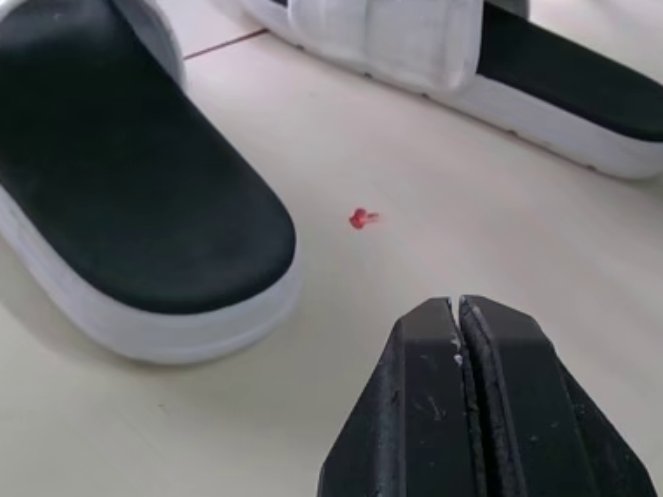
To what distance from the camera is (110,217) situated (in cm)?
20.9

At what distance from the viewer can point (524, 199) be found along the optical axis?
0.294m

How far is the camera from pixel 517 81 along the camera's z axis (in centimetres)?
31.1

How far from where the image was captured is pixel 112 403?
0.195 meters

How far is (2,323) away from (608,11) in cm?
43.5

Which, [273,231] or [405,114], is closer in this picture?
[273,231]

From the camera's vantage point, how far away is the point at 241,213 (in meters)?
0.221

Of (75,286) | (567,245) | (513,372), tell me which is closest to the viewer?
(513,372)

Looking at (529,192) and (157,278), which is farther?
(529,192)

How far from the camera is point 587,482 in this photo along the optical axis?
0.058m

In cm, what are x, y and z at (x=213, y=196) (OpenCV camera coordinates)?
(-3.7, -1.6, 22.4)

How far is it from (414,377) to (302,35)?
0.288m

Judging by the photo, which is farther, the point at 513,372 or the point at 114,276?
the point at 114,276

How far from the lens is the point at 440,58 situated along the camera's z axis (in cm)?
30.7

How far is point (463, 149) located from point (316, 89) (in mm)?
74

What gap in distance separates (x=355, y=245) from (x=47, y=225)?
0.104m

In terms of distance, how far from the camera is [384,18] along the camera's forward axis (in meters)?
0.307

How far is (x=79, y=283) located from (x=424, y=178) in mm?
151

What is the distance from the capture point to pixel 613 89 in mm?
324

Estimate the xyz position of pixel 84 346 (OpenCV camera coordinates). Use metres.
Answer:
(-0.071, 0.029, 0.206)

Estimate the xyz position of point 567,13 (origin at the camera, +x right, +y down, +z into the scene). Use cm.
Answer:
(16.2, -16.1, 46.0)

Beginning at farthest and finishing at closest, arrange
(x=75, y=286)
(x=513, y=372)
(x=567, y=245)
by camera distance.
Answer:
1. (x=567, y=245)
2. (x=75, y=286)
3. (x=513, y=372)

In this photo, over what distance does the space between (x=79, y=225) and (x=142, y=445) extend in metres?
0.065
